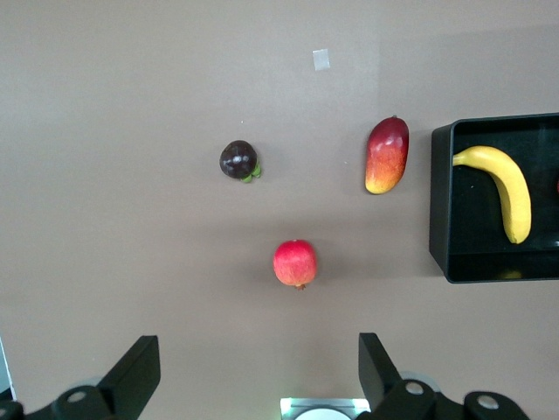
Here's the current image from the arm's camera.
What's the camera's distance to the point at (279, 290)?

63.3cm

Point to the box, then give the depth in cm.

(441, 211), 51.9cm

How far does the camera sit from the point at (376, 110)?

55.4cm

